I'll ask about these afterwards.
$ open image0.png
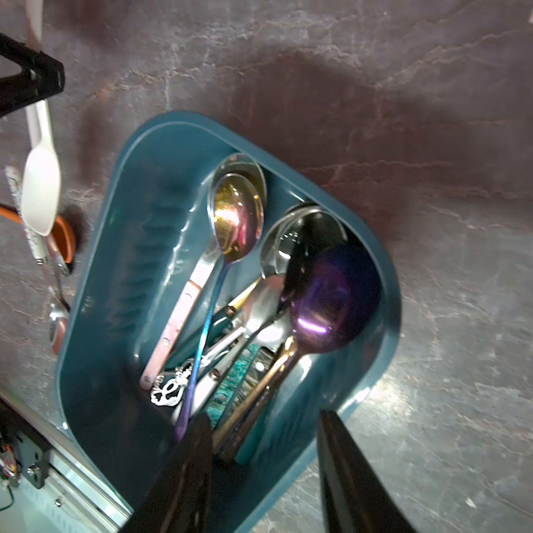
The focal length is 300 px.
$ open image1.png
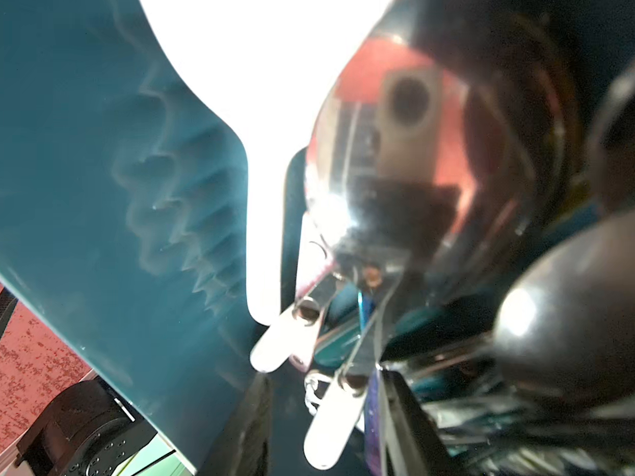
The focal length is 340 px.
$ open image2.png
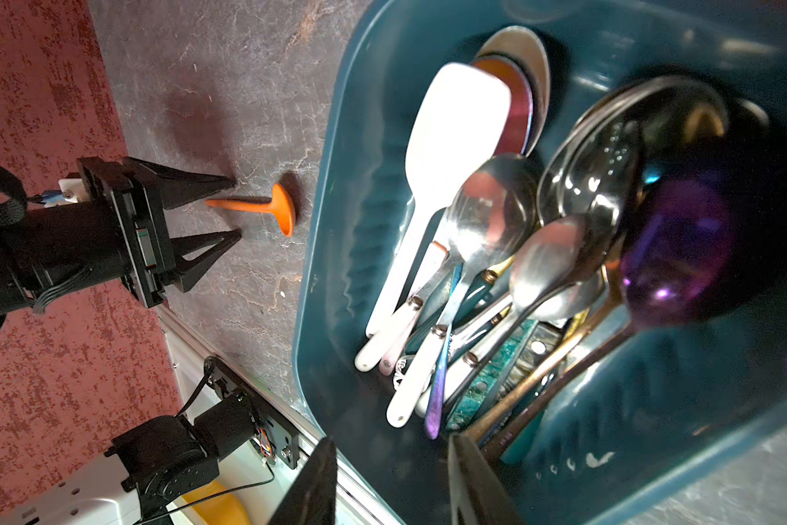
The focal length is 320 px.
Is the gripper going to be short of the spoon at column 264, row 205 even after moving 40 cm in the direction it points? no
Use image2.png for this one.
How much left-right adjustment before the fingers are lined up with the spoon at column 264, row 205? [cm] left by 11.7
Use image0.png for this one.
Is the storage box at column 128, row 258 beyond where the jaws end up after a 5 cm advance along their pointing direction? yes
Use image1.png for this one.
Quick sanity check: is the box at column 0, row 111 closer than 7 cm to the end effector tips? no
